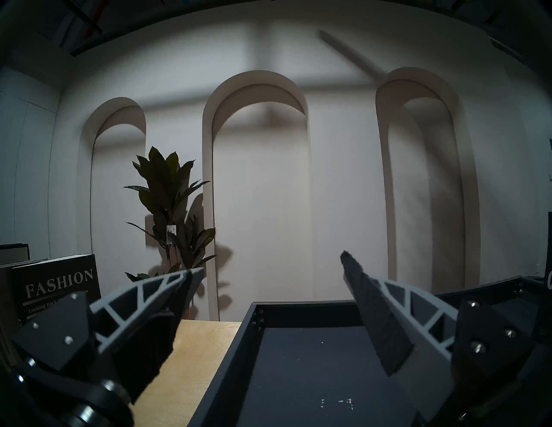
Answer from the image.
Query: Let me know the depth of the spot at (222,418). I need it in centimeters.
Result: The camera is 18.9 centimeters from the spot at (222,418).
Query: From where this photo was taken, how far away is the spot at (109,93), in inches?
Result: 63.5 inches.
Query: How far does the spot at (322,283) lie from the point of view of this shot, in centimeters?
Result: Looks like 143.0 centimeters.
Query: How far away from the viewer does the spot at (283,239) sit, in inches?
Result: 64.8 inches, roughly.
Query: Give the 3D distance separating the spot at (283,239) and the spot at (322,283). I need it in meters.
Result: Just about 0.437 meters.
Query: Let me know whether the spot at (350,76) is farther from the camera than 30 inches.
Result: Yes.
